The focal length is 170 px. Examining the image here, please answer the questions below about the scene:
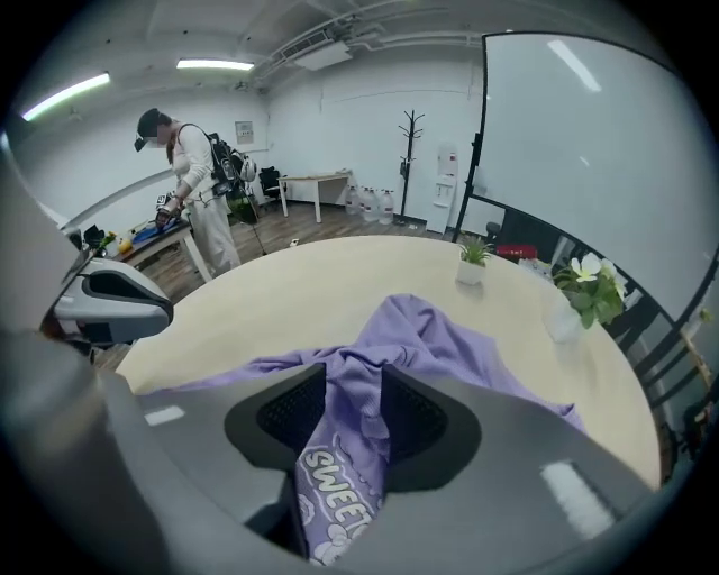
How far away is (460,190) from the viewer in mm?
2002

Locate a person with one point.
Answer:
(189, 170)

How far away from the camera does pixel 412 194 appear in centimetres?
241.0

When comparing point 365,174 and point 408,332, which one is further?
point 365,174

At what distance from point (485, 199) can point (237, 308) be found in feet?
3.382

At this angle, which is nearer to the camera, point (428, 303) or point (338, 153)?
point (428, 303)

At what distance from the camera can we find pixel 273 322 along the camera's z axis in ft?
0.731

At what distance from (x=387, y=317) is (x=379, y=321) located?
0.034ft

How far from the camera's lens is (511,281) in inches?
11.78

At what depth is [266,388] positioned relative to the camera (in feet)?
0.208

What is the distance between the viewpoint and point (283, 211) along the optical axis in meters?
3.129

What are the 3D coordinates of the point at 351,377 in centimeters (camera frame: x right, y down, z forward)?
(-0.4, 7.7, 12.7)

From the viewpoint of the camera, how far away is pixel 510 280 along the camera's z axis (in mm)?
303

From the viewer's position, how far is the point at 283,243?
2.179m

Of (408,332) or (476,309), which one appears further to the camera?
(476,309)

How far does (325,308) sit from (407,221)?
279.4 cm

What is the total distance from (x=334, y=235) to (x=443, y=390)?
93.15 inches

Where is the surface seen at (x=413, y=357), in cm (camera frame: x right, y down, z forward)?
(5.2, 6.8, 14.3)
